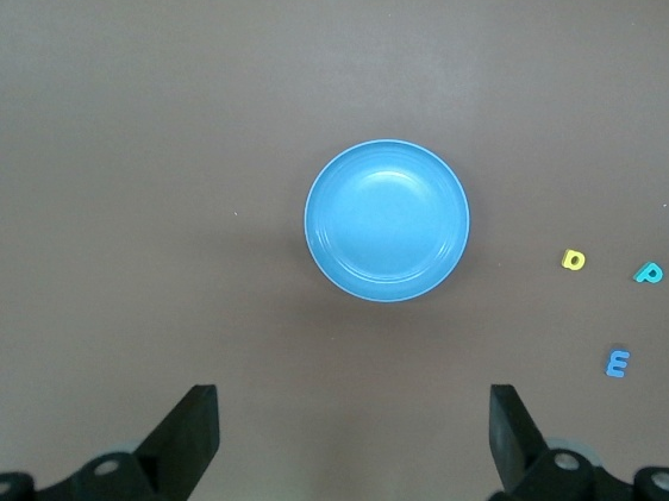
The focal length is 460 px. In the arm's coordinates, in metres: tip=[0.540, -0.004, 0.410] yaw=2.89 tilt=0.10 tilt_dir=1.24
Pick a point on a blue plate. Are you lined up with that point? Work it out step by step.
Blue plate: at (387, 204)
Where the gripper would land: (378, 208)
Offset right in the image ~ 0.010 m
Offset up in the image ~ 0.005 m
Image right, in the arm's axes = (cos(yaw), sin(yaw)) = (cos(2.89), sin(2.89)) = (-0.969, 0.249)
Image up, in the arm's axes = (-sin(yaw), cos(yaw)) = (-0.249, -0.969)
Move = offset right * image right + offset up * image up = 0.010 * (-0.969, 0.249) + 0.005 * (-0.249, -0.969) = (-0.011, -0.002) m
Goal = tip + move = (0.540, -0.004) + (-0.011, -0.002) = (0.529, -0.006) m
Length of the move = sqrt((-0.011)**2 + (-0.002)**2) = 0.011 m
Lined up (within 0.02 m)? 0.011 < 0.02, so yes
